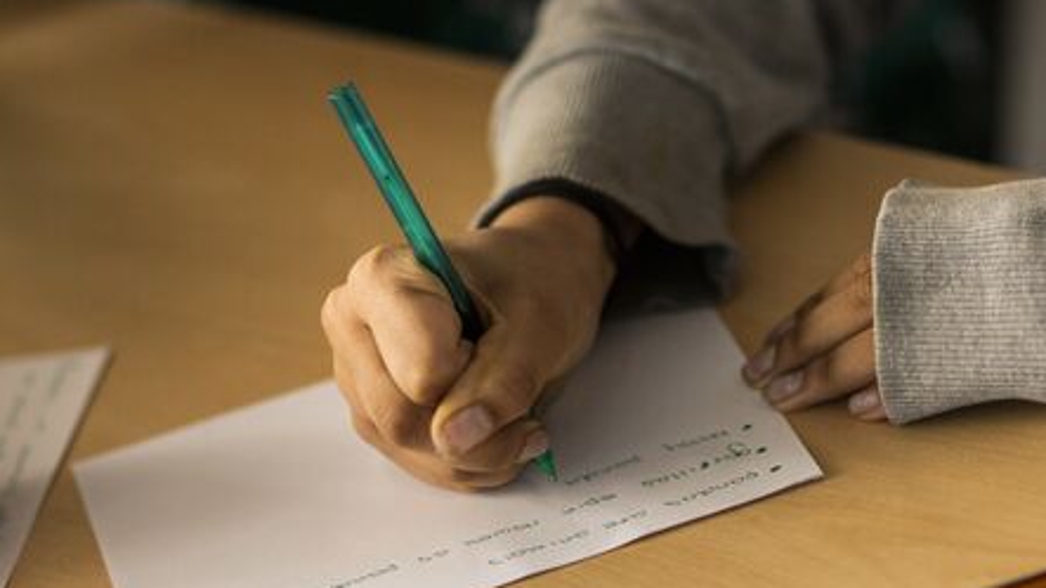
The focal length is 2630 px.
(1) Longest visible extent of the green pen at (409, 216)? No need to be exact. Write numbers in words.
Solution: Fifteen centimetres
